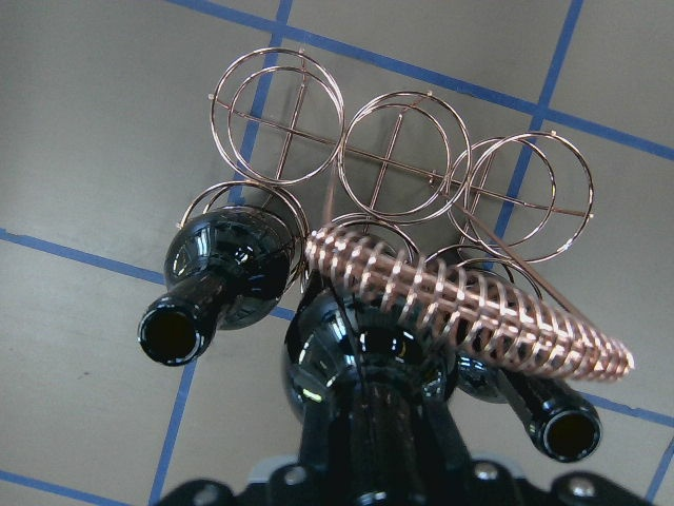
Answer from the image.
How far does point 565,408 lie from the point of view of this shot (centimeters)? 20.0 cm
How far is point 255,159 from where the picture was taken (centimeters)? 42.5 cm
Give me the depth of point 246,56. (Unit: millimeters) 408 mm
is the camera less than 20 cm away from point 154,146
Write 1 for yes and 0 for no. 0
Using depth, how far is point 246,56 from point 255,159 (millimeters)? 85 mm
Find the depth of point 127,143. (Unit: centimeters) 42.2 cm
